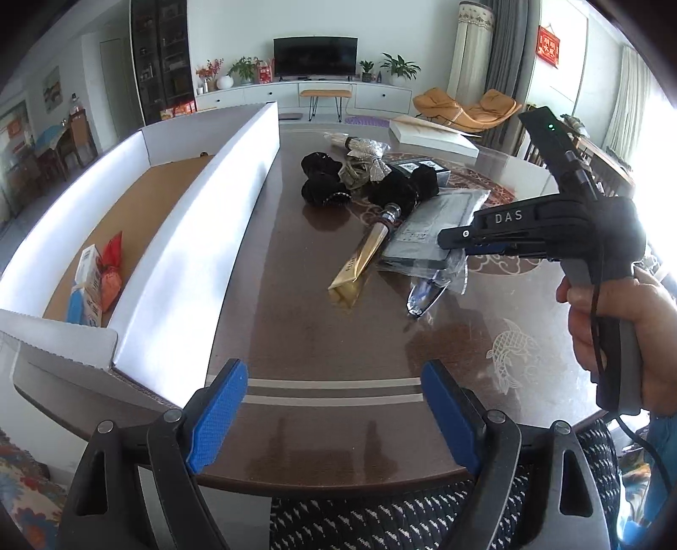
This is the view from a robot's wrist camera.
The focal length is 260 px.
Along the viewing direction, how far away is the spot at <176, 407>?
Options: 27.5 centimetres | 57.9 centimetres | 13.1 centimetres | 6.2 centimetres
13.1 centimetres
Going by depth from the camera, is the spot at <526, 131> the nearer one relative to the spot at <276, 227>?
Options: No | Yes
No
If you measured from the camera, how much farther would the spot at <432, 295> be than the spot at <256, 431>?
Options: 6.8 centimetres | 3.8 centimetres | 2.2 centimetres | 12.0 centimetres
6.8 centimetres
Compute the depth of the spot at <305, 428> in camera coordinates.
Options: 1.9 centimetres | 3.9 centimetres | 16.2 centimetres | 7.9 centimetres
16.2 centimetres
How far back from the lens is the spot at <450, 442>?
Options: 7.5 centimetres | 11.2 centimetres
7.5 centimetres
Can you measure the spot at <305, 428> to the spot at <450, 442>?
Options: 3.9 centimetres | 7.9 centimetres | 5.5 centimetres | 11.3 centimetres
11.3 centimetres
